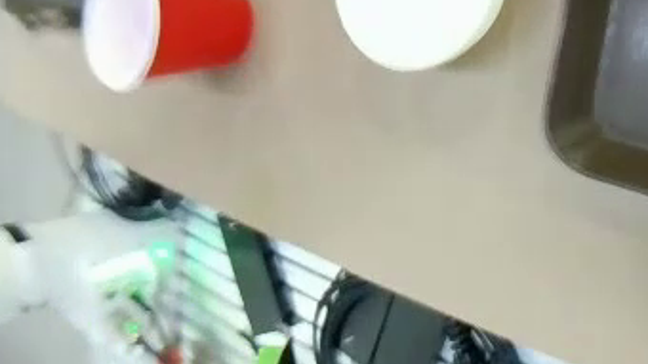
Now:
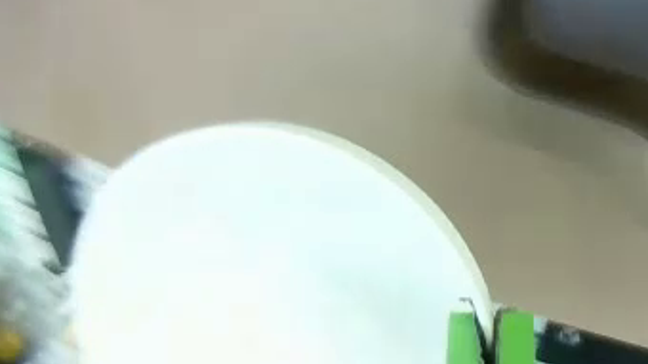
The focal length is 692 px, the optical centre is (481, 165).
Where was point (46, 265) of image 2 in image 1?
[240, 334]
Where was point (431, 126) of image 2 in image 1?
[523, 209]
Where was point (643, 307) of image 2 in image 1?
out of view
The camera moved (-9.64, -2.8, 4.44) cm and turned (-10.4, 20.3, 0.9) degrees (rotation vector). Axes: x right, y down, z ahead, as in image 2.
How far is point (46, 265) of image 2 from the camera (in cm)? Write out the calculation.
Match in image 1: (240, 334)
Lens distortion: too large to triangulate
Depth by eye ≈ 60.0 cm
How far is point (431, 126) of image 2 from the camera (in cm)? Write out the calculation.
Match in image 1: (523, 209)
Lens distortion: small
Corrected for the turn = (523, 209) rotated by (10.4, -20.3, -0.9) degrees = (270, 82)
Shift in x = 270 - 431 = -161 px
Pixels from centre = 270 - 481 = -211 px
Depth = (focal length · move right - pixels from centre · move ahead) / shift = (692 · (-9.64) - (-211) · 4.44) / (-161) = (-6670.88 - (-936.84)) / (-161) = -5734.04 / (-161) = 35.6 cm
